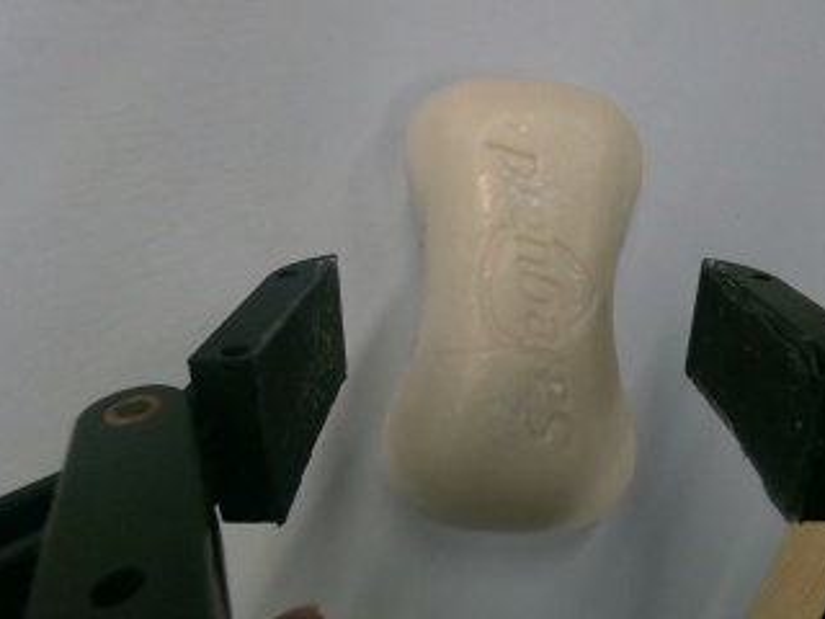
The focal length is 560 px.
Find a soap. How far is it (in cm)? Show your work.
Pixel: (506, 421)
Endpoints: (506, 530), (518, 81)
Size in pixels = sqrt((518 - 506)^2 + (530 - 81)^2) = 449 px
Real size ≈ 8.8 cm
Distance = focal length * real size / size in pixels = 560 * 8.8 / 449 = 11.0 cm
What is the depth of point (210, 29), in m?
0.135
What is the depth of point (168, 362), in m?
0.127
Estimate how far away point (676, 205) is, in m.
0.143
